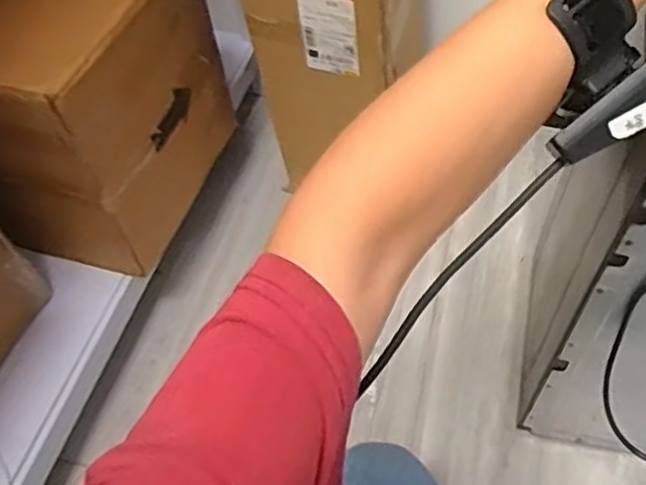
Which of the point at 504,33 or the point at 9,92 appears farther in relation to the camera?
the point at 9,92

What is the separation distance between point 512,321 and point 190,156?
55.5cm

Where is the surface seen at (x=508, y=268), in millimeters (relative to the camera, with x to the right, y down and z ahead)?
(313, 44, 1106)

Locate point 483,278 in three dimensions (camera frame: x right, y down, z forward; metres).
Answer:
(0.267, 0.059, 1.098)

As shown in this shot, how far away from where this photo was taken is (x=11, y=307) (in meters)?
0.92

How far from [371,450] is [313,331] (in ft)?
1.72

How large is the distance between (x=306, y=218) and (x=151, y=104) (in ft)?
2.11

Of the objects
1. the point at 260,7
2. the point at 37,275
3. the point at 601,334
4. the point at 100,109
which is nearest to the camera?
the point at 601,334

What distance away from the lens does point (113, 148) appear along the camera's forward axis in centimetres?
82.3

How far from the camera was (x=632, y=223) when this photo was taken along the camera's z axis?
51.3 centimetres

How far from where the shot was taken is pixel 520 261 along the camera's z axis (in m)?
1.11

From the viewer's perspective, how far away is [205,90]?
100.2cm

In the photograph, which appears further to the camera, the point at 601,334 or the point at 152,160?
the point at 152,160

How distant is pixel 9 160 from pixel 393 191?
0.62 metres

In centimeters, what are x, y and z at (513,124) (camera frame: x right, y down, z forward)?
(8.2, -5.1, 27.9)

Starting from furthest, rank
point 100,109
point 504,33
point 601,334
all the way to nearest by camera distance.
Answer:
point 100,109, point 601,334, point 504,33

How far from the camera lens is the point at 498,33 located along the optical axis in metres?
0.27

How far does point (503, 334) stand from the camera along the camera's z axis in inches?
41.67

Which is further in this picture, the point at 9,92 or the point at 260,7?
the point at 260,7

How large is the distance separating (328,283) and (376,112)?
0.246 ft

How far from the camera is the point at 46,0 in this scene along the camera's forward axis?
754 millimetres

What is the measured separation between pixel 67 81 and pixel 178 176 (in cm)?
26.6

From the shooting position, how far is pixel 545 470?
0.95 meters
